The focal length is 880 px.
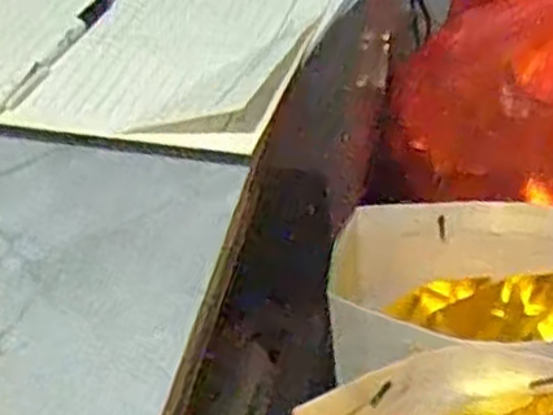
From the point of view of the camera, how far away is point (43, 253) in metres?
0.460

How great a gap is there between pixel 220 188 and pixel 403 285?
0.346 metres

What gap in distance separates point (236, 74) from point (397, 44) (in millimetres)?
567

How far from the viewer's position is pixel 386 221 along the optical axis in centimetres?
75.3

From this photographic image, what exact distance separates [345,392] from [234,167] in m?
0.212

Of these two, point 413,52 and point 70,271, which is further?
point 413,52

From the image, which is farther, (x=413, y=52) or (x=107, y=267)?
(x=413, y=52)

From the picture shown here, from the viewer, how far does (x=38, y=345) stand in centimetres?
41.1

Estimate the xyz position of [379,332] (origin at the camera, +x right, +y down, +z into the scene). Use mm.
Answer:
(74, 90, 633)

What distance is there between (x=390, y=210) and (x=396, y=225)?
0.016 metres

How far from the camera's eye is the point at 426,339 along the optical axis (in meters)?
0.619

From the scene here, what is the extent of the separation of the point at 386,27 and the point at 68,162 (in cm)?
61.1

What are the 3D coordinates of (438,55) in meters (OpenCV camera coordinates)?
(0.194, -0.183, 1.059)

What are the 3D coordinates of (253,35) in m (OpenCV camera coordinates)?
(-0.014, -0.109, 0.565)

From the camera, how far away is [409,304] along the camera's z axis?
0.795 m

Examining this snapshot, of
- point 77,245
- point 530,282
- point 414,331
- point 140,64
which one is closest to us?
point 77,245

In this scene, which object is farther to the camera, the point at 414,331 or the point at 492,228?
the point at 492,228

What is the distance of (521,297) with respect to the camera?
73.3cm

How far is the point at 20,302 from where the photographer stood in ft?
1.419

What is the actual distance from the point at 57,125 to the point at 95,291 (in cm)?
12.0

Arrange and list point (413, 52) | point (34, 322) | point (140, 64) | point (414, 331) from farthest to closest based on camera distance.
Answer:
point (413, 52) → point (414, 331) → point (140, 64) → point (34, 322)

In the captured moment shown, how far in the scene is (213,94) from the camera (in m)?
0.505

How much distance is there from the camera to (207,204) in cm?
47.8
